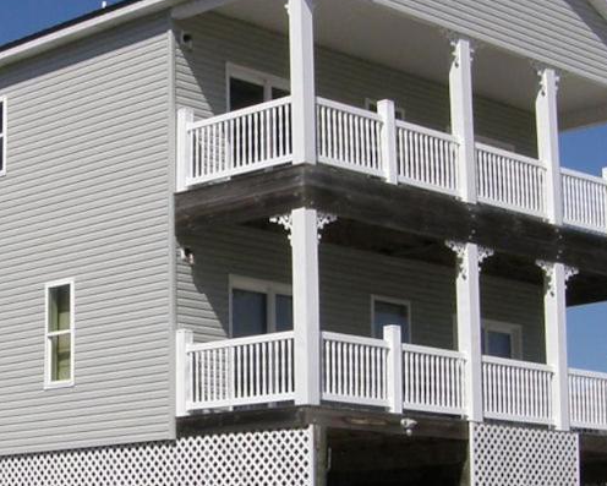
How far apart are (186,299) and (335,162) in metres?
2.67

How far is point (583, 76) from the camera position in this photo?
2688cm

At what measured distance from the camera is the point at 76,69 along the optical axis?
24.7 metres

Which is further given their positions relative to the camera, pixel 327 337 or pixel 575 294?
pixel 575 294

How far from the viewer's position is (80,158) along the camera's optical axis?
2438cm

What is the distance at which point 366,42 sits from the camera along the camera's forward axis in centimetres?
2516

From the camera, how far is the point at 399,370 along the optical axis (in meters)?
21.9

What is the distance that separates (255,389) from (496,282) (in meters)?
7.26

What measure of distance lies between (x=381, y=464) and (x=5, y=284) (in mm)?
6140

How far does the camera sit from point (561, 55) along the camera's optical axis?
26588 millimetres

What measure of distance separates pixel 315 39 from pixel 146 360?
5.41 m

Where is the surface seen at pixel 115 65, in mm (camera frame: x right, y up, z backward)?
(-2584, 2446, -24071)

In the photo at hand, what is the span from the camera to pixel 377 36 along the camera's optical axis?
24865 mm

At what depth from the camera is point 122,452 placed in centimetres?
2293

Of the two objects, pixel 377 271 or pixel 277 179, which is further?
pixel 377 271

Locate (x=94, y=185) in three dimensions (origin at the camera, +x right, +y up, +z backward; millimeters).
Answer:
(-2876, 797, -24075)

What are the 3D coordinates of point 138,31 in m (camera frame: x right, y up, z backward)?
(-2.24, 2.89, -23.85)

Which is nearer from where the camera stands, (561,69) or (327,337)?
(327,337)

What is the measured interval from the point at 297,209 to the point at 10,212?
5642mm

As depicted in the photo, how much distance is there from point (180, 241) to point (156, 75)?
7.63 ft

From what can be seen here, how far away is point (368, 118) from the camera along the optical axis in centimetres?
2294
